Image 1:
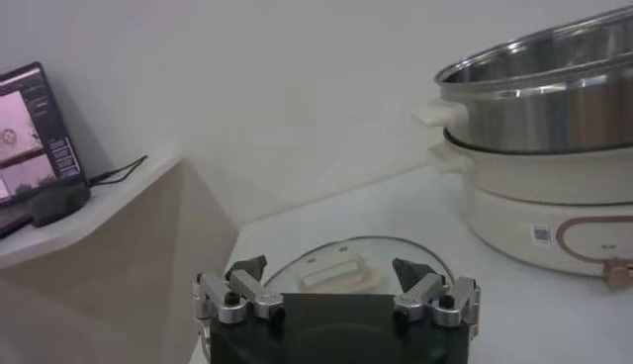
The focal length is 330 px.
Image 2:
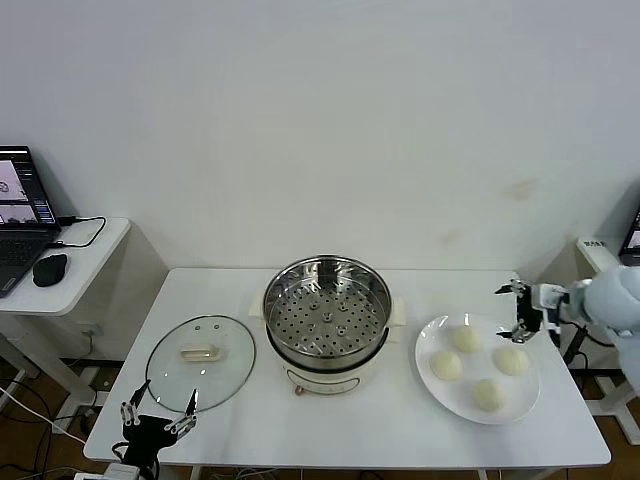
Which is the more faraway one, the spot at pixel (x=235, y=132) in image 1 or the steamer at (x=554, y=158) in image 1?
spot at pixel (x=235, y=132) in image 1
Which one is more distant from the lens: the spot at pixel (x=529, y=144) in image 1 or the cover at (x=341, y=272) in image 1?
cover at (x=341, y=272) in image 1
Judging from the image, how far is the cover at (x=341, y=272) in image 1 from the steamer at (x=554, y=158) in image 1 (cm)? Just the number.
24.6
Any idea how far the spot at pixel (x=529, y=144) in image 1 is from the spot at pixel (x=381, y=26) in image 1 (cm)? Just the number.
41.3
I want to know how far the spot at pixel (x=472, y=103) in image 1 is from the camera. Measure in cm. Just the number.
32.8
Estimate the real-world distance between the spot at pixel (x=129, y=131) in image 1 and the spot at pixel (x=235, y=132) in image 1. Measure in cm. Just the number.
22.8
